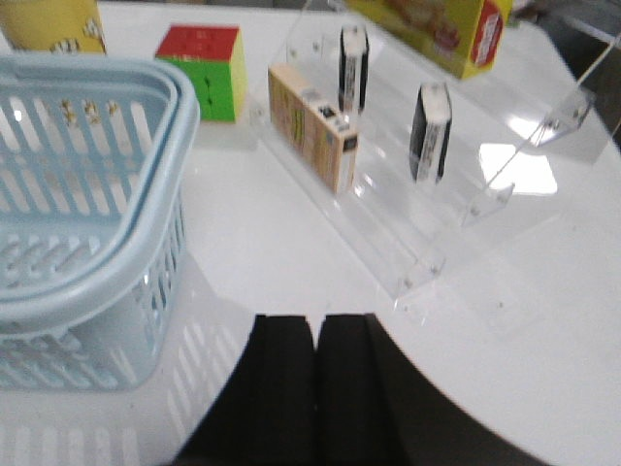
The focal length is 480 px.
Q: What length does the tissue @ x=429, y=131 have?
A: 8.5 cm
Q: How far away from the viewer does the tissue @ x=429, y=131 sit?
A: 39.8 cm
